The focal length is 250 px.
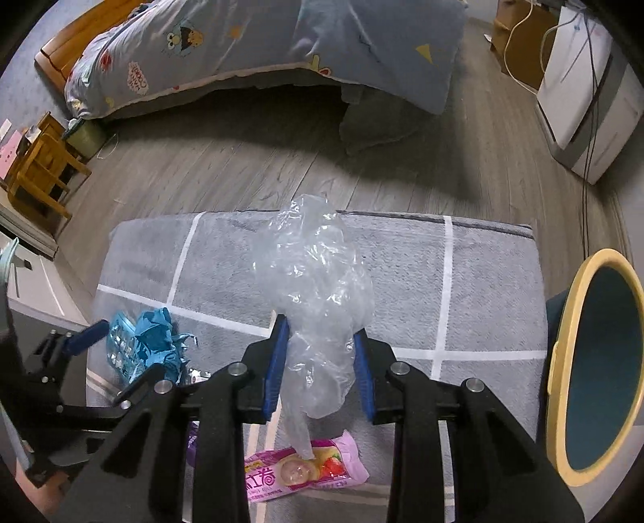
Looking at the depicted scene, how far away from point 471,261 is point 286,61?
1.650 feet

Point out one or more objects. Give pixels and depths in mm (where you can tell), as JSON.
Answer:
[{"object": "blue quilt", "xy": [282, 44]}, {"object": "crumpled clear plastic bag", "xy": [314, 278]}, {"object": "yellow-rimmed bin", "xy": [599, 362]}, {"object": "pink snack wrapper", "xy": [306, 471], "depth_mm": 131}, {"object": "grey cloth", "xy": [378, 121], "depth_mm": 486}, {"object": "grey rug", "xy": [406, 258], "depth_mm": 193}]

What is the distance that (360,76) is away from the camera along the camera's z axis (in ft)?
1.127

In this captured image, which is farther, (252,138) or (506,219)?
(252,138)

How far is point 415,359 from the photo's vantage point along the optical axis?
0.540ft

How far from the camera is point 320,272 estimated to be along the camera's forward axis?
105 millimetres

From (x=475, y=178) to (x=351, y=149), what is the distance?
308mm

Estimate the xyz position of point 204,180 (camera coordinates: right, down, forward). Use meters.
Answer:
(-0.304, -0.221, 0.585)

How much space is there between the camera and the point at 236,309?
0.661 ft

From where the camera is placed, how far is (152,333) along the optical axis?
0.556 ft

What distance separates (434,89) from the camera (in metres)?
0.323

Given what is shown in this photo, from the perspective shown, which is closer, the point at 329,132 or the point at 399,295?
the point at 399,295

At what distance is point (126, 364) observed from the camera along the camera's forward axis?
18.5 centimetres

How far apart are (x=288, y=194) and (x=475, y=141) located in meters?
0.531

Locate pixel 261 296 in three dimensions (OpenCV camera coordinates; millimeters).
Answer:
(-48, 28, 202)

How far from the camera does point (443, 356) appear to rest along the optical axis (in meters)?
0.161

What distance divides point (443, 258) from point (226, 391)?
0.609 ft

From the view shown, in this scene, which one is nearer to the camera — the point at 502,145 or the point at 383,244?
the point at 383,244
